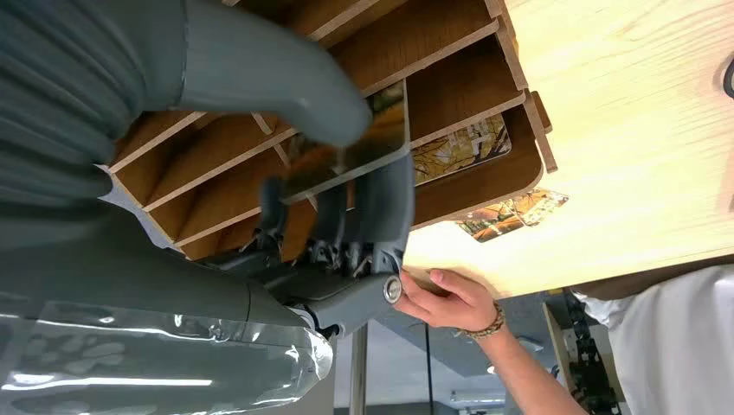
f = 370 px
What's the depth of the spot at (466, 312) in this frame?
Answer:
Approximately 43.0 cm.
